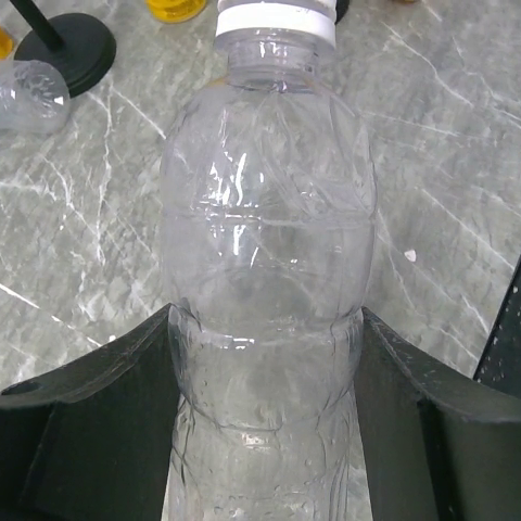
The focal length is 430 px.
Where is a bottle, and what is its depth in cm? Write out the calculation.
Position in the image: (23, 97)
Opposite edges: (5, 128), (8, 61)
Apparent size = √((8 - 5)² + (128 - 61)²) = 67 px
Real size ≈ 6.3 cm
Depth = focal length × real size / apparent size = 430 × 6.3 / 67 = 40.4 cm
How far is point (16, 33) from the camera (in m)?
0.483
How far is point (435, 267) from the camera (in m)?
0.320
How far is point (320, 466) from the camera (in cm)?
11.1
